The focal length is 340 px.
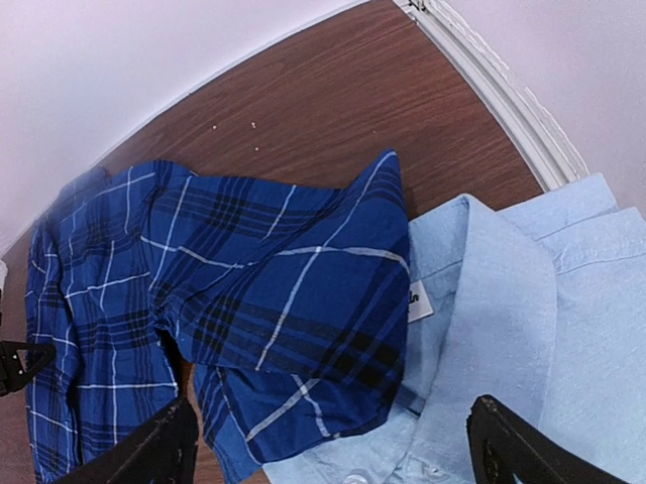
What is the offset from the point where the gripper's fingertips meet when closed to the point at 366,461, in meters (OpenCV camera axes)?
(0.014, 0.036, 0.028)

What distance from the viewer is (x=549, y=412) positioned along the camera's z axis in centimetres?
10.0

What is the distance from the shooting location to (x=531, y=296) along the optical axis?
4.69 inches

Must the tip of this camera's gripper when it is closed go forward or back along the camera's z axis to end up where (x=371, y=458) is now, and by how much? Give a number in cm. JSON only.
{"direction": "forward", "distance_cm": 2.7}

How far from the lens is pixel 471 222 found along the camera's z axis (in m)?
0.139

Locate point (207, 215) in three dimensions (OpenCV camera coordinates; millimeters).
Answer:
(-121, -25, 330)

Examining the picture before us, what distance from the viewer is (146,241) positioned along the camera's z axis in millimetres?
344

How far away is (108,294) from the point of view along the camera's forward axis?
1.105 ft

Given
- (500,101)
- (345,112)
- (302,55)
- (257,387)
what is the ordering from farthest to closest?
(302,55) > (345,112) > (500,101) > (257,387)

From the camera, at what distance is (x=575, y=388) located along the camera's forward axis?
0.100m

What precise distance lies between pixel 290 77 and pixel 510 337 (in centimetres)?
35.5

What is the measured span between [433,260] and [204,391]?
0.523 ft

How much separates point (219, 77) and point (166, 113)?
0.316ft

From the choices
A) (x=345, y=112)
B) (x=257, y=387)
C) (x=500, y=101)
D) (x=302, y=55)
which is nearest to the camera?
(x=257, y=387)

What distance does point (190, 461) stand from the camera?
0.265ft

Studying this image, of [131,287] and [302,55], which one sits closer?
[131,287]

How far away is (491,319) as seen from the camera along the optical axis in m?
0.121

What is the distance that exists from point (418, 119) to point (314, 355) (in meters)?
0.235

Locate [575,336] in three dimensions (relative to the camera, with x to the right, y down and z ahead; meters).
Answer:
(0.099, 0.039, 0.109)

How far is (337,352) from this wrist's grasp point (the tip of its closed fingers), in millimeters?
42

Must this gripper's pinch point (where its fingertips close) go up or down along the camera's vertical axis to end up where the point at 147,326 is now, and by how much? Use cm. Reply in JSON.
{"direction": "down", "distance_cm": 3.3}

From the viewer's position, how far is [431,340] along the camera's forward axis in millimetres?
134

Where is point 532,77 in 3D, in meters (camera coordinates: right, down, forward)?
(0.197, -0.157, 0.263)

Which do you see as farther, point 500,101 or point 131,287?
point 131,287

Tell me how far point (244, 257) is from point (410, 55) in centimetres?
26.4

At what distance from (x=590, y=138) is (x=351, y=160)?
0.212 m

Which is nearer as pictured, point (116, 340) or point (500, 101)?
point (500, 101)
